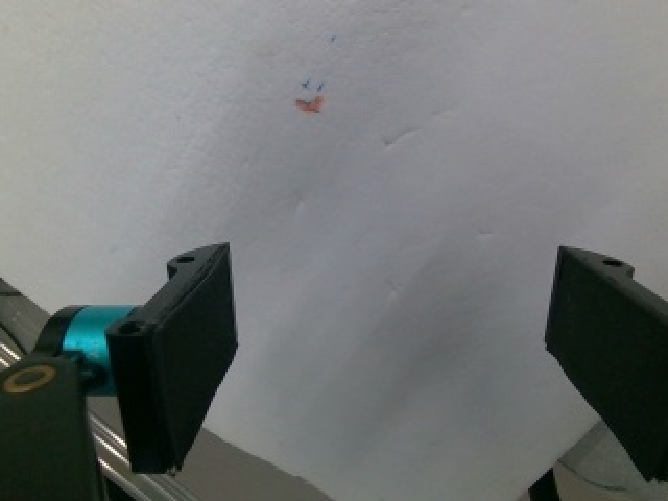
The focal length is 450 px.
distance from camera to the surface at 220,157 in cm? No need to be exact. Leave out the unit.
=> 16
Which is farther away in this picture, the surface at 149,383 or the surface at 376,362?
=> surface at 376,362
For this image, determine the depth of the surface at 320,126. In cm, please. No need to be exact. Leave out the unit.
=> 15
How far is the surface at 149,347 from where the picture was taken in cm? No need to be exact. Leave out the unit.
=> 7
If you measured straight from the surface at 134,301 to the surface at 320,126 with a ruler, what would you get in cm? No need to be exact. Leave out the unit.
=> 10
